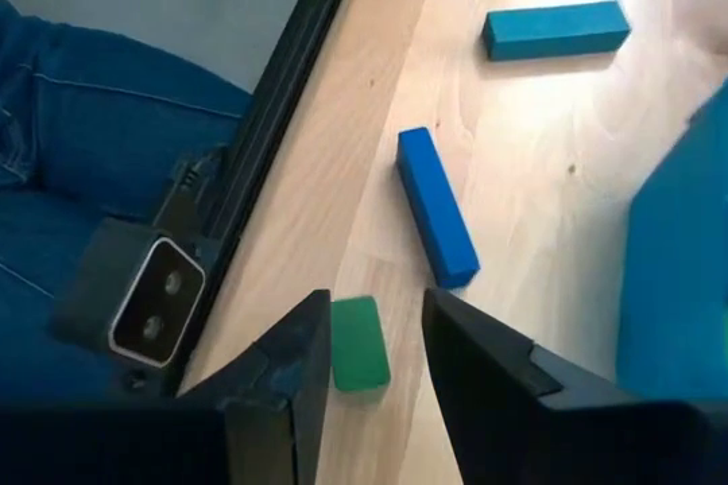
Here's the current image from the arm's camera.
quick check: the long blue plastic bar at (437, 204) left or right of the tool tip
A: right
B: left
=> A
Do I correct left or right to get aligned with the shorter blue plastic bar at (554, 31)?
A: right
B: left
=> A
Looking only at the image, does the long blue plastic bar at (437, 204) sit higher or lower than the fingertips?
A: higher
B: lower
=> A
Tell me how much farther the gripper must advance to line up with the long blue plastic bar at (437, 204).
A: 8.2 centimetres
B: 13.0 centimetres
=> A
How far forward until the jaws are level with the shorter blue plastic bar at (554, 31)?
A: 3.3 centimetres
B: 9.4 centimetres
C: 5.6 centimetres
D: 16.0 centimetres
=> D
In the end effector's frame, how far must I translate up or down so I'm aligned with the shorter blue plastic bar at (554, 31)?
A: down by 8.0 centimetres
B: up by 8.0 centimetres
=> B
